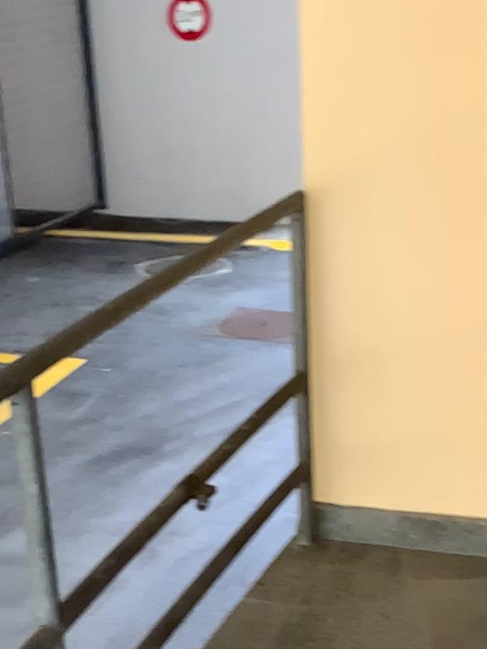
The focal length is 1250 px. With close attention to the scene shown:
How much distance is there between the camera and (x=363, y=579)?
314cm

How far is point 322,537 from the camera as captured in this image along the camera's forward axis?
3336mm

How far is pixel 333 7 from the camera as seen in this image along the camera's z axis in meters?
2.97

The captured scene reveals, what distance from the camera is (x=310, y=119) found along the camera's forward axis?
121 inches

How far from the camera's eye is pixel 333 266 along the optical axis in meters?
3.14

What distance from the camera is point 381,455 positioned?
3.28 m
